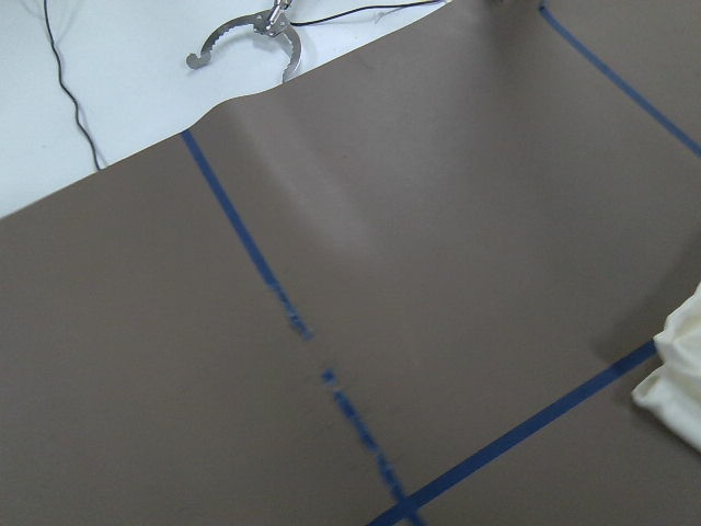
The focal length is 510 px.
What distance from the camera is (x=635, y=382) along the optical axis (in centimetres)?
39.8

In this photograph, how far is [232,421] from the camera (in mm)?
444

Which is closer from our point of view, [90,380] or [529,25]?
[90,380]

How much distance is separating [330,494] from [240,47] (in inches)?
20.28

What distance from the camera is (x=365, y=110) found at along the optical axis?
0.54 m

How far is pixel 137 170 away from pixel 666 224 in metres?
0.53

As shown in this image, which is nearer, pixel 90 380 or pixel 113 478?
pixel 113 478

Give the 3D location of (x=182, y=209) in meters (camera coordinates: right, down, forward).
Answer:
(-0.177, -0.059, 0.535)

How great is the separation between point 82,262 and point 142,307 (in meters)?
0.09

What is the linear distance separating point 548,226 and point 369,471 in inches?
10.35

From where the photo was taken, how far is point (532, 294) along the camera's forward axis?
43.8 cm

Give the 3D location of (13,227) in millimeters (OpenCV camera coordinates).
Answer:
(-373, -43, 561)

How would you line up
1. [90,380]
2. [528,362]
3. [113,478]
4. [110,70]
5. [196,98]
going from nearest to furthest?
[528,362] < [113,478] < [90,380] < [196,98] < [110,70]

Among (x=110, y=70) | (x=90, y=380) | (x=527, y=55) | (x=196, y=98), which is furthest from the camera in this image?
(x=110, y=70)

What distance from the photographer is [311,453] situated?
1.400 ft

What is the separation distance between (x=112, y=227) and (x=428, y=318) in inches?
13.59

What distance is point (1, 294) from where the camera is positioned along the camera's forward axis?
53.2cm

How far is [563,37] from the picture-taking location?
1.728 ft

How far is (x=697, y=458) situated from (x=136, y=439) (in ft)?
1.49

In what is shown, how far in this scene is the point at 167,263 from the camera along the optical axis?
0.51 metres

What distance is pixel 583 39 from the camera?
522mm

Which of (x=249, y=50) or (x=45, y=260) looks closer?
(x=45, y=260)

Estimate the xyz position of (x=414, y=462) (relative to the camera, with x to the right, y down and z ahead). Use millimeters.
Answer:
(51, 158, 407)
